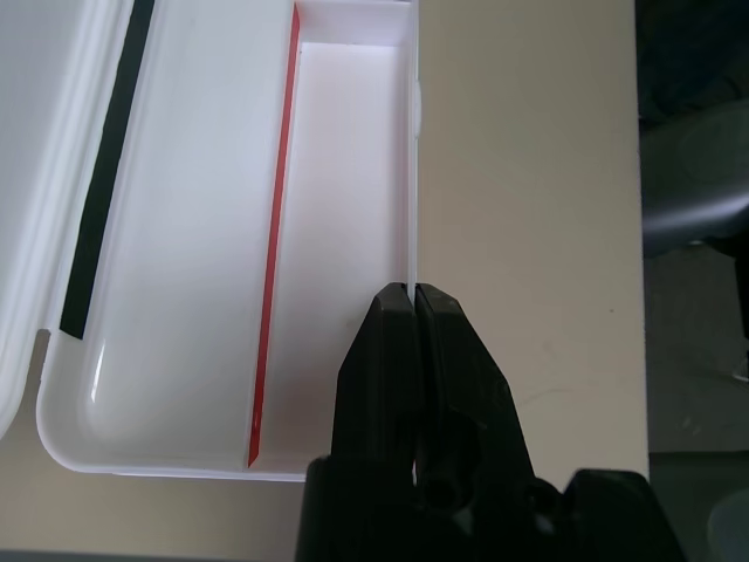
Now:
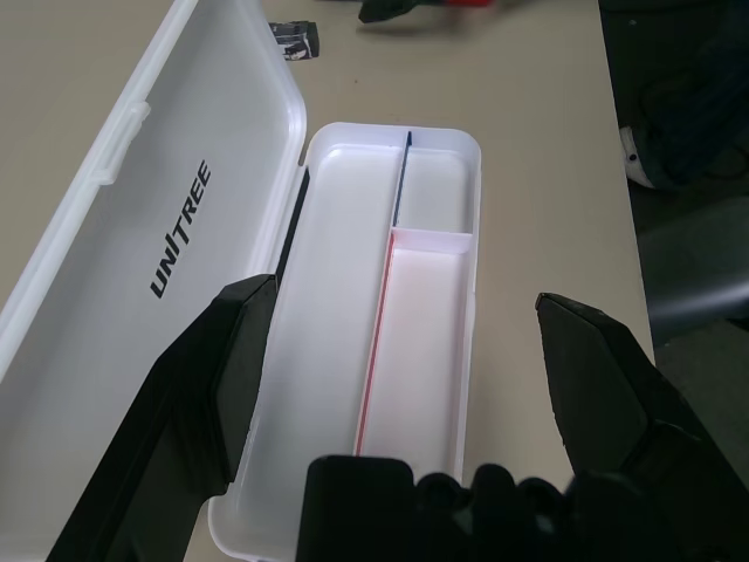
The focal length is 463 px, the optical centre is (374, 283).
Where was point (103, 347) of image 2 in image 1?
out of view
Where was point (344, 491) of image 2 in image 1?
on the gripper
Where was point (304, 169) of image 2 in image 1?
out of view
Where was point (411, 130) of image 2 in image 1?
out of view
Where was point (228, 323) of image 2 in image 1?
on the gripper
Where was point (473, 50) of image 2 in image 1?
out of view
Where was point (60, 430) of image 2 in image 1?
out of view
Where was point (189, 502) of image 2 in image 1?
on the gripper
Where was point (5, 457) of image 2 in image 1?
out of view
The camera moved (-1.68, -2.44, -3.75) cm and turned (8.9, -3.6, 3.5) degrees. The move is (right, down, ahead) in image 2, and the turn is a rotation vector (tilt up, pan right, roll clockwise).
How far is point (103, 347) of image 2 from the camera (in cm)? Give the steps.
In image 1: out of view, so can't triangulate
Estimated depth ≈ 13.0 cm
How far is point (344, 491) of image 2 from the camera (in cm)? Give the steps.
In image 1: it moves with the camera, so can't triangulate
Estimated depth ≈ 6.0 cm
